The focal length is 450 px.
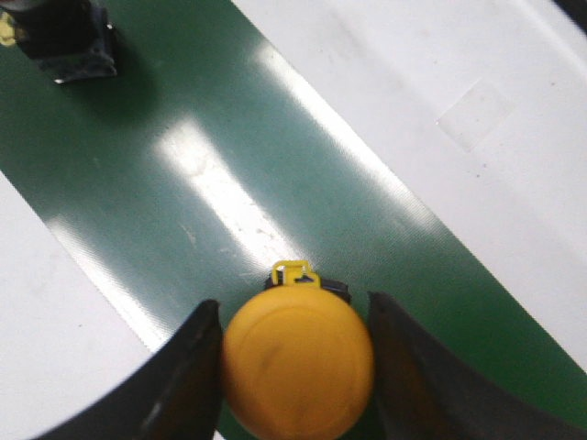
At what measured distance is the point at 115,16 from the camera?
24.5 centimetres

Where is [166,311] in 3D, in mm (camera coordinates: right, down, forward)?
(-61, 50, 222)

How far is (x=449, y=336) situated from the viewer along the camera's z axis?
0.215m

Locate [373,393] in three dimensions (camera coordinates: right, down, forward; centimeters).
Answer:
(1.3, 3.0, 7.3)

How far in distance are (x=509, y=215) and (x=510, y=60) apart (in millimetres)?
107

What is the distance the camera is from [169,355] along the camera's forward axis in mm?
88

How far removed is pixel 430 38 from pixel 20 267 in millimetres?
313

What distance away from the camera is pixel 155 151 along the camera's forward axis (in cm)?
23.4

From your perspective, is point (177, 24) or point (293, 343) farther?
point (177, 24)

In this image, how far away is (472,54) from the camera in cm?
31.2

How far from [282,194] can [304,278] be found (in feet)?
0.164

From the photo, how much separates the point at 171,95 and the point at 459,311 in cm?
18.1

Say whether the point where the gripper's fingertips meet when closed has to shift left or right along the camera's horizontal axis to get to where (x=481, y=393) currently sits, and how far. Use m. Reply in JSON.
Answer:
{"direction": "right", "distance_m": 0.028}

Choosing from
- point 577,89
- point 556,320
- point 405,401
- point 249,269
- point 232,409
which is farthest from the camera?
point 577,89

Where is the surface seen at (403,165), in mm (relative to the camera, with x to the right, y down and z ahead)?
(75, -29, 302)

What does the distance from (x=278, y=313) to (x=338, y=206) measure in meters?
0.128

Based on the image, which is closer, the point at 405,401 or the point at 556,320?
the point at 405,401

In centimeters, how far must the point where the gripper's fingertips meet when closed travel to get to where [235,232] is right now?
11.6

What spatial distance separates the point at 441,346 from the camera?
0.090m

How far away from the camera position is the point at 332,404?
0.070 metres

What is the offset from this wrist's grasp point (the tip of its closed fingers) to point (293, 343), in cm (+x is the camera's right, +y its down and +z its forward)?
(-0.2, -0.3, -1.9)

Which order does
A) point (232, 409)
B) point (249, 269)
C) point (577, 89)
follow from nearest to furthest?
point (232, 409), point (249, 269), point (577, 89)

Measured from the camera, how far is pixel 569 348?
0.284 metres

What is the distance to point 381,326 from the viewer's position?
0.105 meters

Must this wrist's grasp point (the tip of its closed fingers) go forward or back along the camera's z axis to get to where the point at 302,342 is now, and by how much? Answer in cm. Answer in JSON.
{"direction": "back", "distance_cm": 1.8}

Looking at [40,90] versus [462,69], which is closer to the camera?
[40,90]
